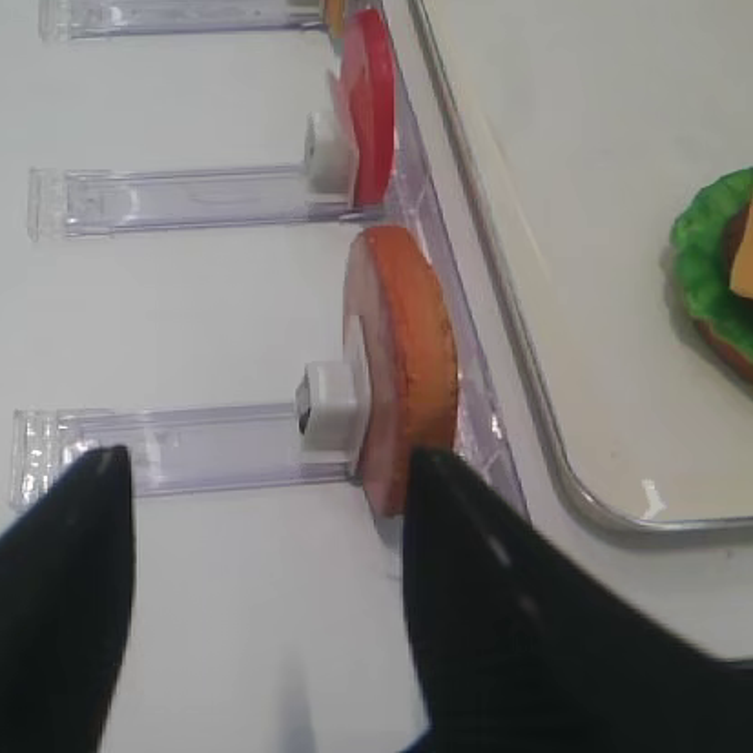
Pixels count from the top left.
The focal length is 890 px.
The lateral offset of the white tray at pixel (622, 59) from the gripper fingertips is 19.4 cm to the right.
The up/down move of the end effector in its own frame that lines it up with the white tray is 0.2 cm up.
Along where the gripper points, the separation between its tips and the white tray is 38.3 cm.
